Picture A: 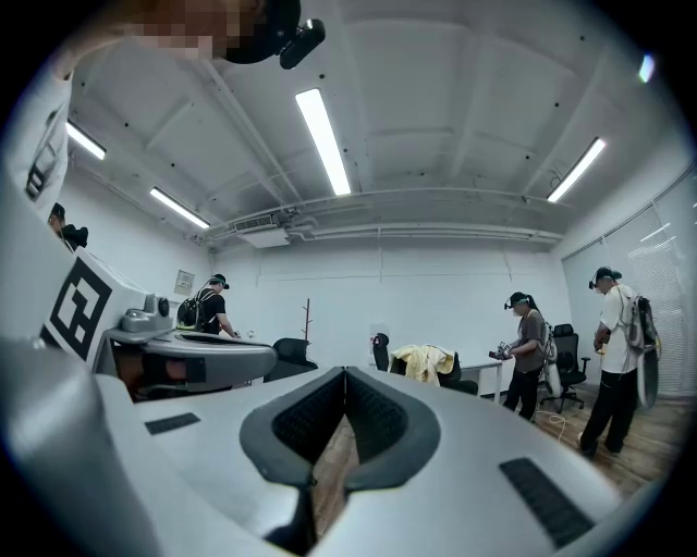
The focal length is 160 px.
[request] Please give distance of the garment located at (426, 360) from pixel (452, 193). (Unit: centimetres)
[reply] The garment located at (426, 360) and pixel (452, 193) are 288 cm apart.
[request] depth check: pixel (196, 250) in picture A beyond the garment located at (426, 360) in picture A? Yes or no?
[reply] yes
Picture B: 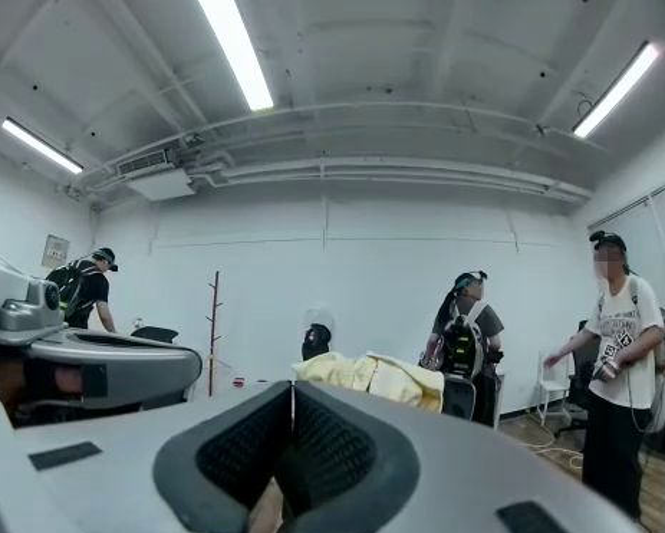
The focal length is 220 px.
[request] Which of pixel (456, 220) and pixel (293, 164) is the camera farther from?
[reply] Comparing how far pixel (456, 220) and pixel (293, 164) are from the camera, the farther is pixel (456, 220).
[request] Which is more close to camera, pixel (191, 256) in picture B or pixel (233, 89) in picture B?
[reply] Measured from the camera, the closer of pixel (191, 256) in picture B and pixel (233, 89) in picture B is pixel (233, 89) in picture B.
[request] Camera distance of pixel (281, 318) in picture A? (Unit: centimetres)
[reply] Pixel (281, 318) in picture A is at a depth of 284 cm.
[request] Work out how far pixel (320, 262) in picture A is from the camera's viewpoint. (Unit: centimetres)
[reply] Seen from the camera, pixel (320, 262) in picture A lies at a depth of 300 cm.
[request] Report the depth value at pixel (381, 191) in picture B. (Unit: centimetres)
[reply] Looking through the camera, pixel (381, 191) in picture B is about 255 cm away.
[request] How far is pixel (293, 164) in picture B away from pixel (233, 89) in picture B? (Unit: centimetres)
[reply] The distance from pixel (293, 164) in picture B to pixel (233, 89) in picture B is 112 cm.
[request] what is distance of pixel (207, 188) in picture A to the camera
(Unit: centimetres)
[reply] Relative to the camera, pixel (207, 188) in picture A sits at a depth of 220 cm.
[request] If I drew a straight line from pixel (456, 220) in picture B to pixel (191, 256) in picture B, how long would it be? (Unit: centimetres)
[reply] Pixel (191, 256) in picture B lies at a distance from pixel (456, 220) in picture B of about 328 cm.
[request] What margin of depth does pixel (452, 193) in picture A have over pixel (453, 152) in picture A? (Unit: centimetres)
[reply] The depth gap between pixel (453, 152) in picture A and the farther pixel (452, 193) in picture A is 53 cm.
